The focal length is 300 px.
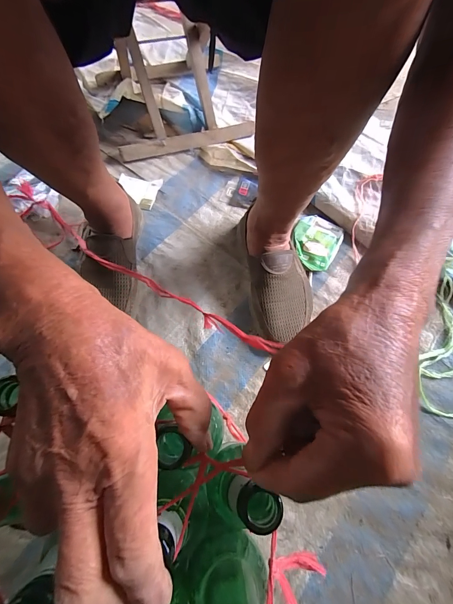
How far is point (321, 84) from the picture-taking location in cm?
21.3

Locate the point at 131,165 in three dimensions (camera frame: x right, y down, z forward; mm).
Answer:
(-208, -300, 641)

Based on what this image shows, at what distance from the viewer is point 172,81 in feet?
2.390

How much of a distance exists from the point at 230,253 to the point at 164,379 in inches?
15.92

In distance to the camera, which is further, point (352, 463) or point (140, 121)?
point (140, 121)

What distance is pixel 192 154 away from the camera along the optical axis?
659 millimetres

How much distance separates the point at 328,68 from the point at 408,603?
1.964 ft

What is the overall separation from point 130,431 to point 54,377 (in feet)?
0.166

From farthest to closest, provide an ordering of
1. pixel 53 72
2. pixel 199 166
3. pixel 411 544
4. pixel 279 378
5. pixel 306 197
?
1. pixel 199 166
2. pixel 411 544
3. pixel 306 197
4. pixel 53 72
5. pixel 279 378

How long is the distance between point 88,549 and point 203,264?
1.462 feet

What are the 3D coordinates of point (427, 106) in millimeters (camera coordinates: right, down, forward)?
(146, -142, 209)

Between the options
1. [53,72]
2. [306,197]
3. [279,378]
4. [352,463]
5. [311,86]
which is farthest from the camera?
[306,197]

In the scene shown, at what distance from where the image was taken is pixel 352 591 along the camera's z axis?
38.4cm

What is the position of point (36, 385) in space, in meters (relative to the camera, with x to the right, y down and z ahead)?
(-0.101, 0.044, 0.160)

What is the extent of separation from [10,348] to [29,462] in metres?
0.062

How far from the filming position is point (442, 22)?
0.217 m

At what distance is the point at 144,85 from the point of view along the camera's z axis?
1.896 feet

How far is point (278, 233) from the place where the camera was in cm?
44.6

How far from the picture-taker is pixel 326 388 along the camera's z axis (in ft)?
0.490

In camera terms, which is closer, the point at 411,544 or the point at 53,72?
the point at 53,72

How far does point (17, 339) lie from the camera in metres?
0.167

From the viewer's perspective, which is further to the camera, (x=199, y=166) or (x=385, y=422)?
(x=199, y=166)

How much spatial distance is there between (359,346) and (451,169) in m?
0.134
